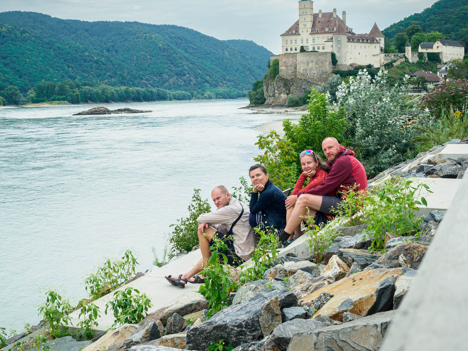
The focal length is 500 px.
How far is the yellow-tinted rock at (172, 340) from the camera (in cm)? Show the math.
Opposite edges: (159, 340), (186, 340)
Actual size: about 18.6 cm
Size in the image = 186 - 159 = 27 px
Distance from the camera = focal length * actual size / size in the image = 500 * 18.6 / 27 = 344.4 cm
